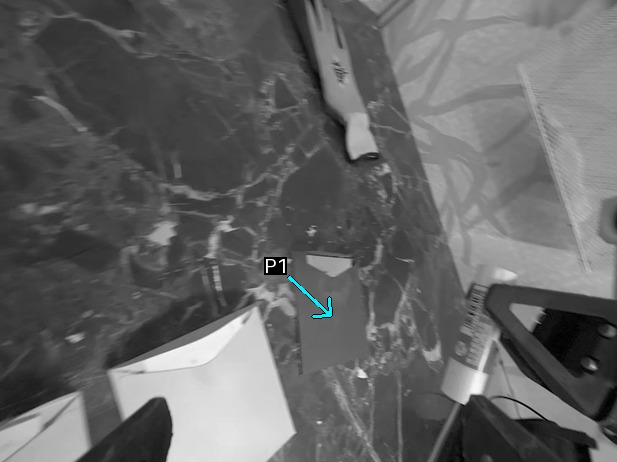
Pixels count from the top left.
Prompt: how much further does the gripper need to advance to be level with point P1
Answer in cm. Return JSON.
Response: {"estimate_cm": 18.8}

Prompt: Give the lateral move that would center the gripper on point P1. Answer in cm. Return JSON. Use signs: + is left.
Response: {"left_cm": -1.5}

